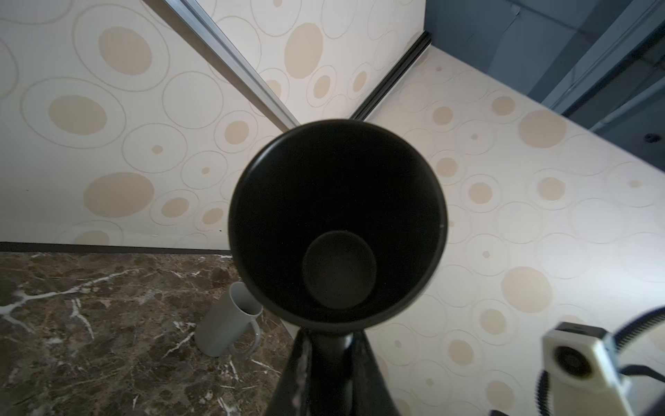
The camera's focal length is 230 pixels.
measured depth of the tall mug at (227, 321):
43 cm
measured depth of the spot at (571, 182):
58 cm
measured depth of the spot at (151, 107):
39 cm
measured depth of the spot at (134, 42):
32 cm
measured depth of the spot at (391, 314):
7 cm
